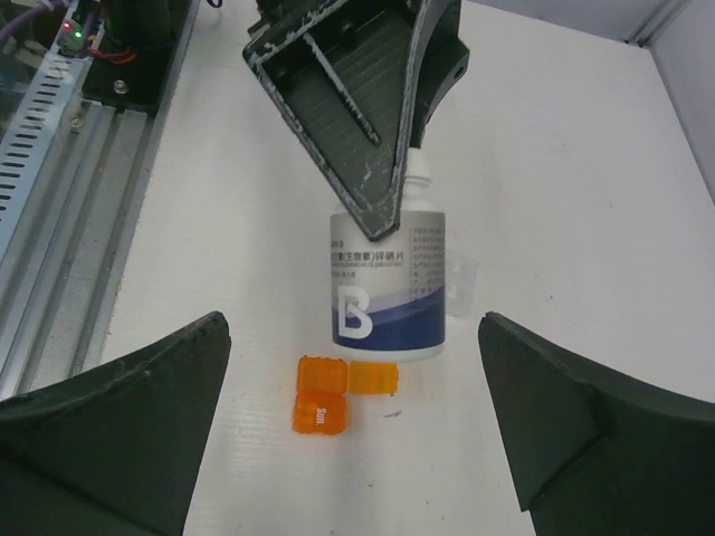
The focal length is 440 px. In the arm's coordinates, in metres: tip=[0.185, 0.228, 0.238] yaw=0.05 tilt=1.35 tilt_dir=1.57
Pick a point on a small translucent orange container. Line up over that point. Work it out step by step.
Small translucent orange container: pixel (318, 412)
Going straight down, the gripper lands at: (334, 351)
Offset right in the picture ~ 0.019 m, after correcting for the viewing angle (in raw pixels, the point is left of the landing spot)
Offset up in the picture ~ 0.000 m
Picture right, in the arm's axes = (cos(yaw), sin(yaw)) = (cos(0.05), sin(0.05)) = (0.999, 0.050)
Picture up, in the arm's axes = (-sin(yaw), cos(yaw)) = (-0.050, 0.999)
Move = offset right * picture right + offset up * picture up = 0.019 * (0.999, 0.050) + 0.000 * (-0.050, 0.999) = (0.019, 0.001) m
New position = tip + move = (0.185, 0.228) + (0.019, 0.001) = (0.204, 0.229) m
Distance to move = sqrt(0.019**2 + 0.001**2) = 0.019 m
Already lined up (within 0.02 m)? 0.019 < 0.02, so yes
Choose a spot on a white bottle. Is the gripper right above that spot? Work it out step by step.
White bottle: pixel (388, 281)
Going straight down, the gripper lands at: (334, 351)
Offset right in the picture ~ 0.015 m
Offset up in the picture ~ 0.022 m
Picture right, in the arm's axes = (cos(yaw), sin(yaw)) = (cos(0.05), sin(0.05)) = (0.999, 0.050)
Picture up, in the arm's axes = (-sin(yaw), cos(yaw)) = (-0.050, 0.999)
Move = offset right * picture right + offset up * picture up = 0.015 * (0.999, 0.050) + 0.022 * (-0.050, 0.999) = (0.014, 0.023) m
New position = tip + move = (0.185, 0.228) + (0.014, 0.023) = (0.199, 0.251) m
Distance to move = sqrt(0.014**2 + 0.023**2) = 0.027 m
Lined up (within 0.02 m)? 0.027 >= 0.02, so no
